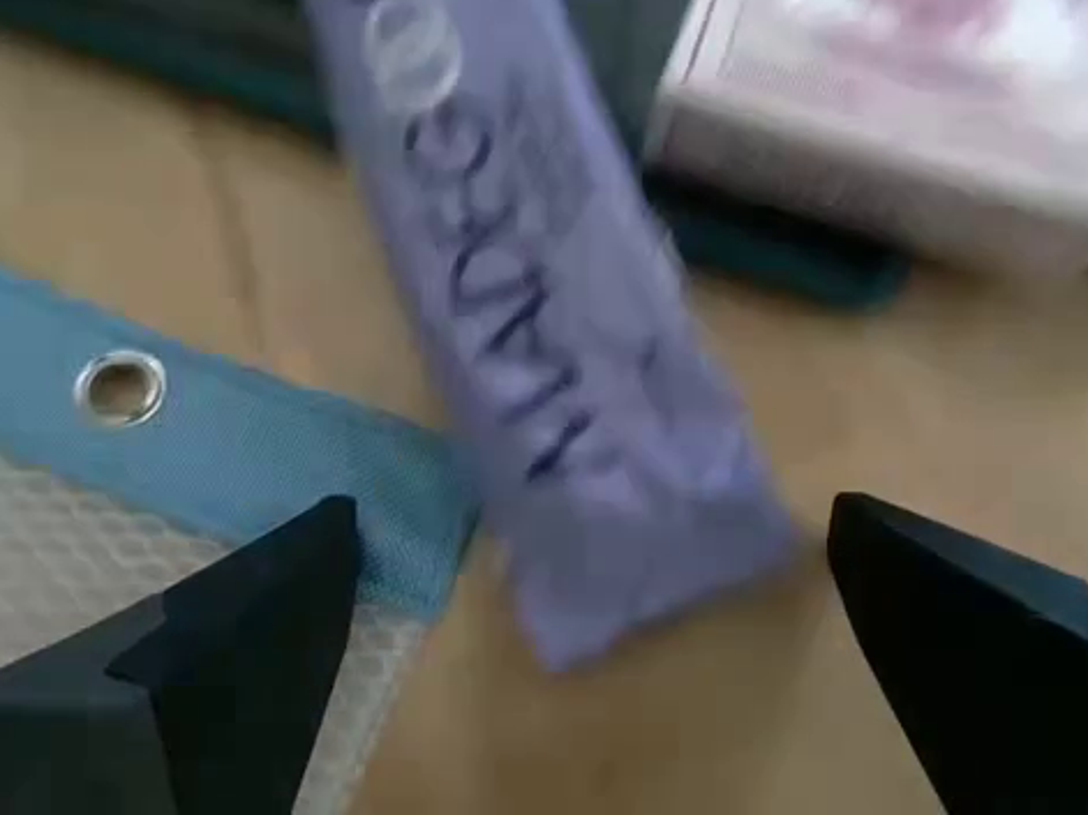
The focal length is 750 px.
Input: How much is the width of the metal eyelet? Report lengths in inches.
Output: 0.5
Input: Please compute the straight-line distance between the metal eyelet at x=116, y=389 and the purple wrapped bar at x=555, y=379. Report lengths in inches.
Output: 2.7
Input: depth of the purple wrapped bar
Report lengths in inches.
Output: 3.6
